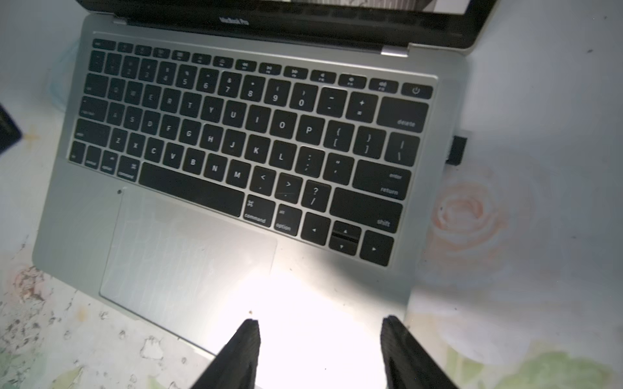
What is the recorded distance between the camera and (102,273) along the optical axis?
0.180m

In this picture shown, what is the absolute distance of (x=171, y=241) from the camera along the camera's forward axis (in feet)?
0.538

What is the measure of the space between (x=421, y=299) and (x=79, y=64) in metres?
0.324

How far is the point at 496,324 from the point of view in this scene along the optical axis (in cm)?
11.9

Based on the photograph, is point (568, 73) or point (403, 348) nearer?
point (403, 348)

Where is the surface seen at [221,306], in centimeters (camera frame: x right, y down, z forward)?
(-6.5, 6.8, 15.2)

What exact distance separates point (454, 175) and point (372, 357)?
4.34 inches

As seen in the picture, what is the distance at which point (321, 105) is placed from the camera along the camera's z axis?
0.140m

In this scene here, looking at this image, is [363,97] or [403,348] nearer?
[403,348]

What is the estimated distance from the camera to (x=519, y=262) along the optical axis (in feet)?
0.387

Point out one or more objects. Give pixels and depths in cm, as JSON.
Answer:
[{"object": "wireless mouse receiver", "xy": [456, 149], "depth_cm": 12.4}]

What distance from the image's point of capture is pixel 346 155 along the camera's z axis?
13.5cm

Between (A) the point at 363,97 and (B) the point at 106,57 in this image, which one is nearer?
(A) the point at 363,97

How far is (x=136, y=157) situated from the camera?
0.175 m

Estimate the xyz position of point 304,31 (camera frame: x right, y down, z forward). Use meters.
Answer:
(-0.007, -0.103, 0.142)

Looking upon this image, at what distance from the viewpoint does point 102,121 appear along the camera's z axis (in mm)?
184

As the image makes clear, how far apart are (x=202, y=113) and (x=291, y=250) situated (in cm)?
11.4

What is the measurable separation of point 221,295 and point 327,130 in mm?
128
